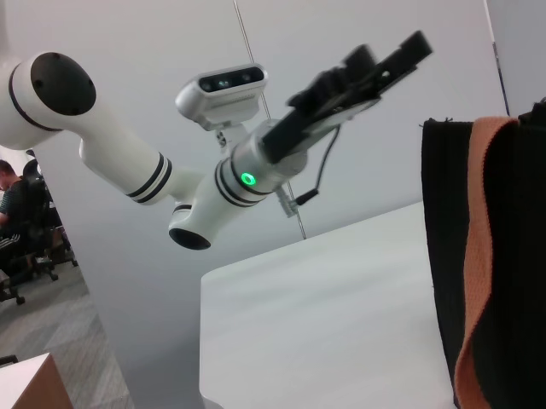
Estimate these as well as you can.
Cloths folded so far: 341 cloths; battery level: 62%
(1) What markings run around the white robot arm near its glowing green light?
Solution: Thin black bands circle the white arm there.
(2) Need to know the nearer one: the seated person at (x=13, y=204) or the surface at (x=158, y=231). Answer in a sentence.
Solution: I'd say the surface at (x=158, y=231).
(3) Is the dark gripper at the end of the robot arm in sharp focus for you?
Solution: No, the dark gripper looks blurry, as if it was moving.
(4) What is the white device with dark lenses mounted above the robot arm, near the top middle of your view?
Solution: It looks like a camera.
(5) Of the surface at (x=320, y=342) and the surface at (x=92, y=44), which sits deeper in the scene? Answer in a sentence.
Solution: I think the surface at (x=92, y=44).
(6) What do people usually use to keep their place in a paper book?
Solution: A bookmark
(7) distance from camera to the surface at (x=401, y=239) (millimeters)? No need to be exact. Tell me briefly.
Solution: Estimated at 758 millimetres.
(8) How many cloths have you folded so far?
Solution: 341 cloths
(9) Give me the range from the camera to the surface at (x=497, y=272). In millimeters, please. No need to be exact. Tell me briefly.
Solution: Roughly 292 millimetres from the viewpoint.
